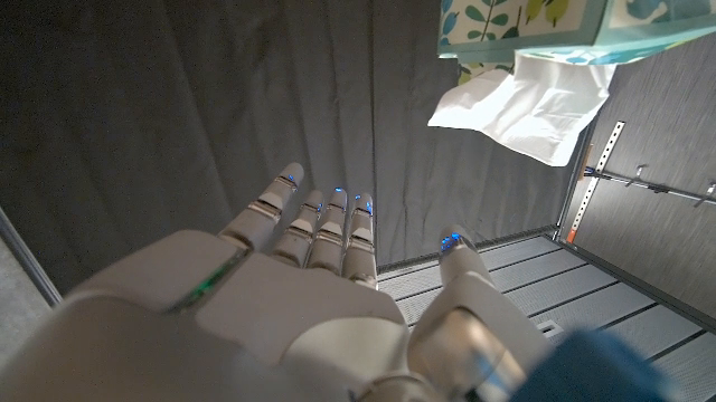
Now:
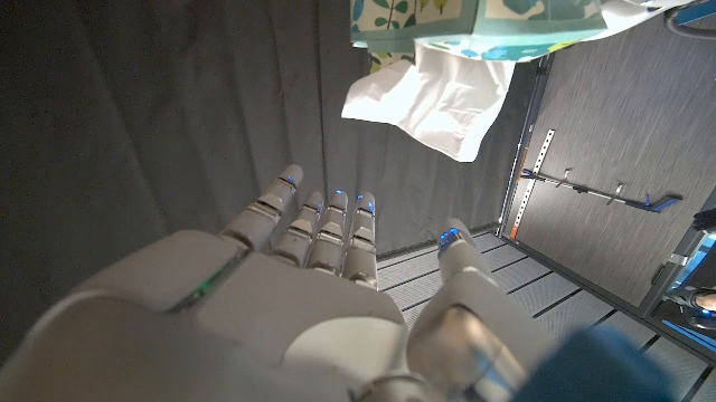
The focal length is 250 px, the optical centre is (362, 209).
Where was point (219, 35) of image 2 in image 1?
[285, 50]
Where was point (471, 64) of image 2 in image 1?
[572, 69]
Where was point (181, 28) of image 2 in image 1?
[254, 47]
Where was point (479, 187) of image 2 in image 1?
[535, 187]
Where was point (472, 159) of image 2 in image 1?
[565, 163]
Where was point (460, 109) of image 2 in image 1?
[558, 115]
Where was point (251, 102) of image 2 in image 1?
[310, 109]
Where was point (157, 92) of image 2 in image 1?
[232, 105]
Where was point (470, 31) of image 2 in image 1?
[591, 43]
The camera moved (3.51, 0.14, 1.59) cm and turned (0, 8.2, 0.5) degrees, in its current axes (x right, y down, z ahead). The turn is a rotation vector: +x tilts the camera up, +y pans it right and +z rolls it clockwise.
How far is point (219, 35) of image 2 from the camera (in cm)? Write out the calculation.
Same point in image 1: (285, 50)
Lens distortion: small, but non-square pixels can throw off triangulation
Depth by eye ~ 46.7 cm
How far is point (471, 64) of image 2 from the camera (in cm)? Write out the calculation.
Same point in image 1: (572, 69)
Lens distortion: small, but non-square pixels can throw off triangulation
Depth by eye ~ 13.8 cm
